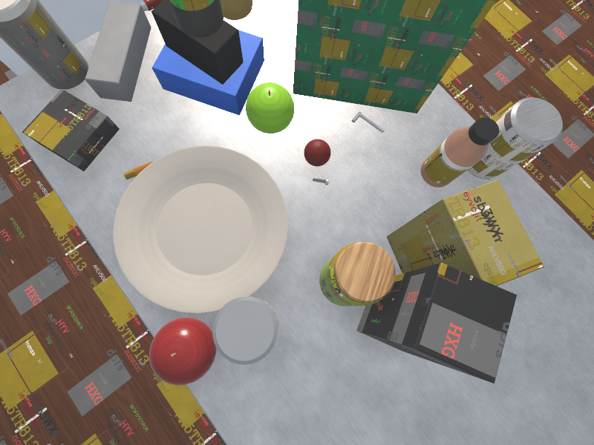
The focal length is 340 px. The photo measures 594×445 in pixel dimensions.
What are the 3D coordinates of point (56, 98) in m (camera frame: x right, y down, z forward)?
(-0.343, -0.177, 0.482)

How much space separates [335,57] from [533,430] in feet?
1.826

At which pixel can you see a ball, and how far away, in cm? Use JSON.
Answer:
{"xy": [317, 152], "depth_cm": 48.2}

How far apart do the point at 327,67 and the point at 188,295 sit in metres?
0.367

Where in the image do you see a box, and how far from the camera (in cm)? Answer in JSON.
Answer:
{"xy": [468, 237], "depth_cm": 31.6}

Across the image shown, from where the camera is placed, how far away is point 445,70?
0.449m

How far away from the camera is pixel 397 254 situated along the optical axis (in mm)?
477

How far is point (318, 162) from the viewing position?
49.1 centimetres

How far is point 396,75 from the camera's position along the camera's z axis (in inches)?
18.56

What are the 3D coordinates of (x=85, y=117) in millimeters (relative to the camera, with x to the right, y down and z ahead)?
(-298, -148, 477)

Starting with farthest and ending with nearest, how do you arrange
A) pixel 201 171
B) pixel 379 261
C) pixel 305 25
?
pixel 201 171 > pixel 305 25 > pixel 379 261

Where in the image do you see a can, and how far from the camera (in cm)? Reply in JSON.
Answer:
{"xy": [245, 330], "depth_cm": 33.9}

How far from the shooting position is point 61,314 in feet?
3.572

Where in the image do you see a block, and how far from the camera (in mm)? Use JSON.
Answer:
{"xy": [119, 51], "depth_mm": 497}

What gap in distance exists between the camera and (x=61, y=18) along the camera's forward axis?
80.4 cm

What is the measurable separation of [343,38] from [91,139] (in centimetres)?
37.0

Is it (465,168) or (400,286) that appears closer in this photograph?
(400,286)

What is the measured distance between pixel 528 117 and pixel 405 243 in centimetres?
21.3

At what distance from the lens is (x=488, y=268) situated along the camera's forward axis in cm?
30.9

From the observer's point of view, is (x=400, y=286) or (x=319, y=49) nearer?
(x=400, y=286)

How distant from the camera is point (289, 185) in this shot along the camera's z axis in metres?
0.508
